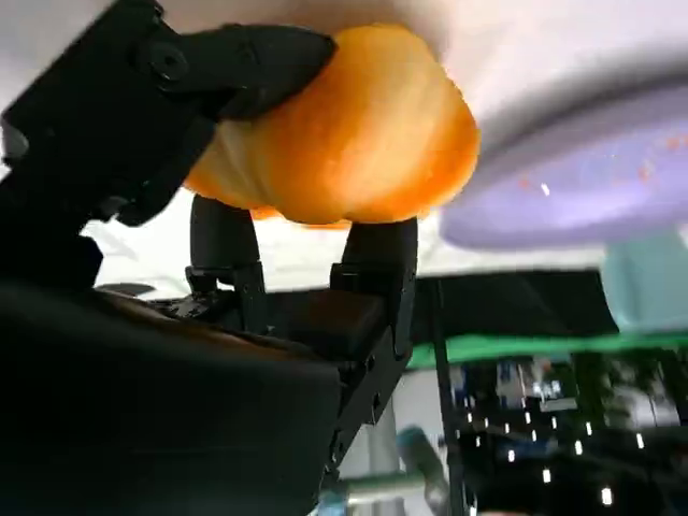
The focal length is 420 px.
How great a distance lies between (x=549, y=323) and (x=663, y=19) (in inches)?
31.39

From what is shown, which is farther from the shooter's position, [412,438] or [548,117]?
[412,438]

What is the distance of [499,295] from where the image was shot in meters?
0.778

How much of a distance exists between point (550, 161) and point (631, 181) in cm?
13.2

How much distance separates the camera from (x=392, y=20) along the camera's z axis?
0.128 meters

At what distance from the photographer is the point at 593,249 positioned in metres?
0.494

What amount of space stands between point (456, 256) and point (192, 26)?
1.174ft

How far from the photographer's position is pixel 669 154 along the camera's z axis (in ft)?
0.749

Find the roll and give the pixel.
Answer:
[356, 140]

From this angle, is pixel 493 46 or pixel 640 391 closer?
pixel 493 46

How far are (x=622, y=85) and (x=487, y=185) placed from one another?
65 millimetres

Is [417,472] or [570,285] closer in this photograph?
[570,285]

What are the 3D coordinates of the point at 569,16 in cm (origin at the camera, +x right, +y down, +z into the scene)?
(7.1, -7.8, 13.2)

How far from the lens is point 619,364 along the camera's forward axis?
3.760m

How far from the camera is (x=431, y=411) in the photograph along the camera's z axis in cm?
190.2

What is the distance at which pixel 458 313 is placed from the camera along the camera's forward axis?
0.826 metres

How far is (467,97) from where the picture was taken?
6.67 inches

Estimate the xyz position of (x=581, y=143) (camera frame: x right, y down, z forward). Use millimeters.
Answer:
(92, -46, 163)
